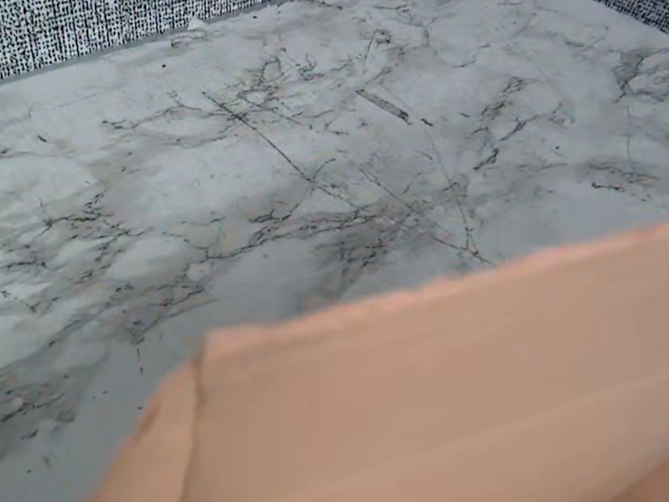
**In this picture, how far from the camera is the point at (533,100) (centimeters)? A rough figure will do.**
48 cm

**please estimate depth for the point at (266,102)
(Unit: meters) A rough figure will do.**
0.41 m

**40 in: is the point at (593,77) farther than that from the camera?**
no

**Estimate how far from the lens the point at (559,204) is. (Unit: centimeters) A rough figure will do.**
40 cm

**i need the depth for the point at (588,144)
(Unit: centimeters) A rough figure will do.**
45 cm

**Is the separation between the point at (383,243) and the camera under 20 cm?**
no

